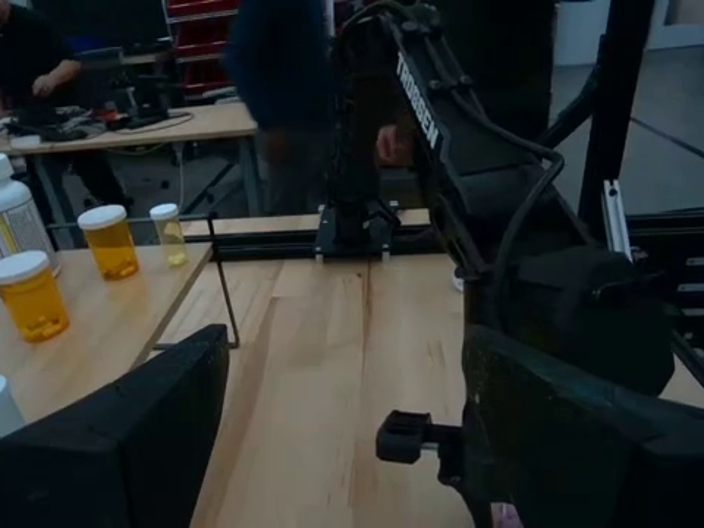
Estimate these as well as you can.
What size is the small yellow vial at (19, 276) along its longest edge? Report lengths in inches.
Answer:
2.9 inches.
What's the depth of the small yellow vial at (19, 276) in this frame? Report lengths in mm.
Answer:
373 millimetres.
